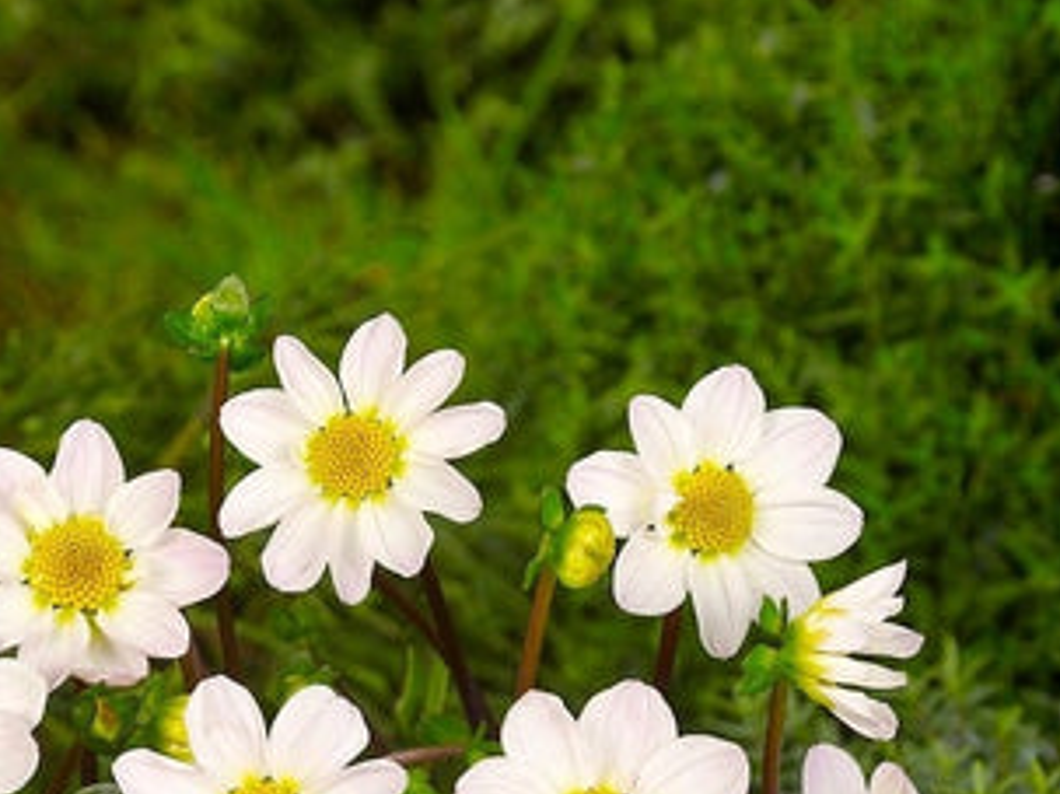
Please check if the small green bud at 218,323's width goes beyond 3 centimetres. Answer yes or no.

No

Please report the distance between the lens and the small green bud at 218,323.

57.5 centimetres

